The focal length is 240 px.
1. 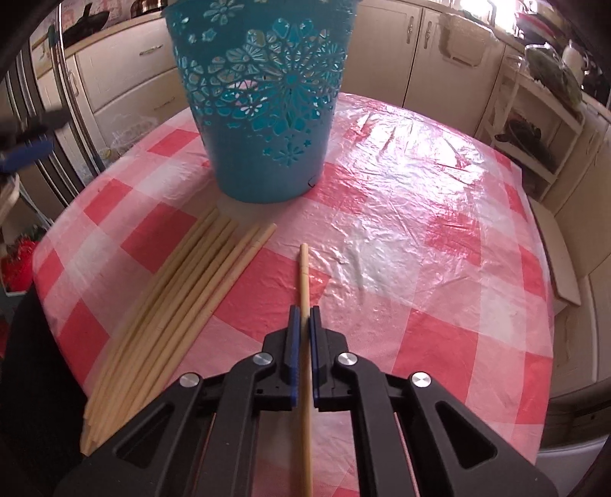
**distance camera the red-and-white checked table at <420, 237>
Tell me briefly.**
16.5 cm.

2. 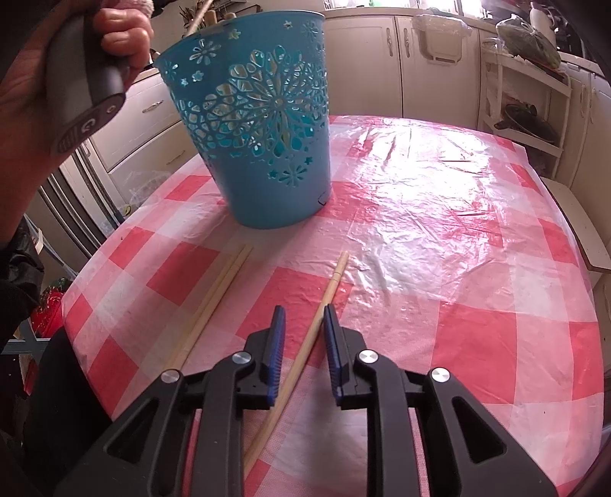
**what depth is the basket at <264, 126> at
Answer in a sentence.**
It's roughly 12.4 cm from the lens.

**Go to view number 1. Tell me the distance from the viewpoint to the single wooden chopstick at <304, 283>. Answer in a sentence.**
I'd estimate 14.0 cm.

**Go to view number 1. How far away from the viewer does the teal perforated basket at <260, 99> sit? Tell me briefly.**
Looks like 10.5 cm.

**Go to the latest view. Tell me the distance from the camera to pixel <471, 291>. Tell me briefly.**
Depth: 11.8 cm.

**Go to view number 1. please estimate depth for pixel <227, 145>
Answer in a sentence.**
That's 13.5 cm.

